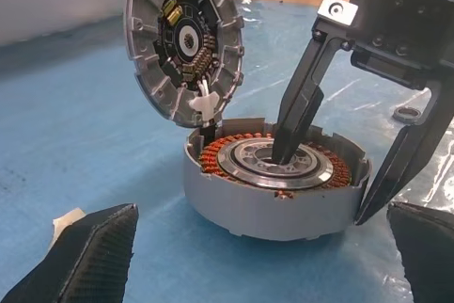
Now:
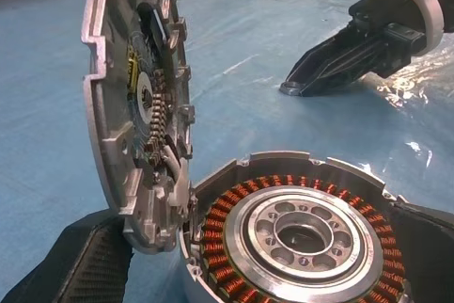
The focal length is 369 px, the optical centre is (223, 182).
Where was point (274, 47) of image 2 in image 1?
hidden
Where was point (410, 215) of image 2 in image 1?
on the gripper
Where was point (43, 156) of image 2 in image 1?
[166, 184]
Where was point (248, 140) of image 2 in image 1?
hidden
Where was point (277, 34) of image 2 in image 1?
hidden
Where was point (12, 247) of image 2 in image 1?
[150, 273]
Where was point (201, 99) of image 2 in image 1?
hidden
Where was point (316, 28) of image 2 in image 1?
hidden
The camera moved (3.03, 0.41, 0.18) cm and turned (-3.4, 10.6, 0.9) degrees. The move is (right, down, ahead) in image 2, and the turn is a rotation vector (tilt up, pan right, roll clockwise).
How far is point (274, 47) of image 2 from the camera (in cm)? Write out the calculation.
Match in image 1: hidden, so can't triangulate
Estimated depth ≈ 38.4 cm
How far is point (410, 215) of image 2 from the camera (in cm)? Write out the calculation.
Match in image 1: it moves with the camera, so can't triangulate
Estimated depth ≈ 8.5 cm
